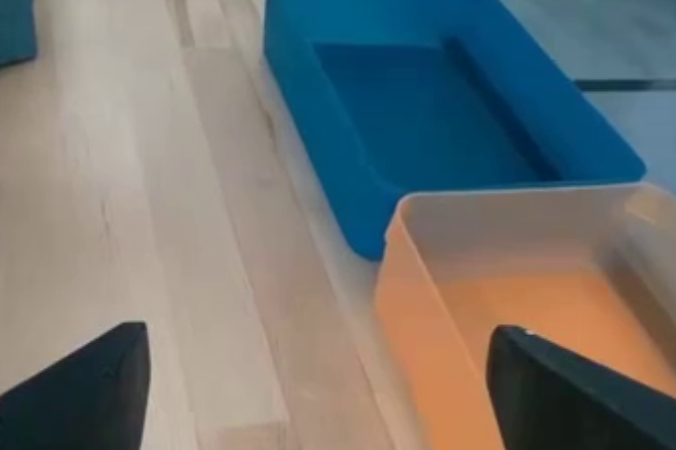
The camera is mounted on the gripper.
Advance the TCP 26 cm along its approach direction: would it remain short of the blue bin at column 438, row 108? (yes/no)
yes
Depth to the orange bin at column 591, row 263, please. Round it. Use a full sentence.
In this image, the depth of the orange bin at column 591, row 263 is roughly 42 cm.
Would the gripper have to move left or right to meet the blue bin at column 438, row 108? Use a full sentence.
To line up with the blue bin at column 438, row 108, the gripper must shift right.
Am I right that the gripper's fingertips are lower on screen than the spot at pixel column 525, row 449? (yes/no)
No.
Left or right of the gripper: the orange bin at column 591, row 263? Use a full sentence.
From the hand's current position, the orange bin at column 591, row 263 is to the right.
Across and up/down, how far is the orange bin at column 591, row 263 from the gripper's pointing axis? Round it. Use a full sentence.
To center the orange bin at column 591, row 263 on the tool axis, the gripper moves 21 cm right and 9 cm down.
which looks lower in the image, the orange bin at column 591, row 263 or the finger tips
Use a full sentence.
The finger tips are lower in the image.
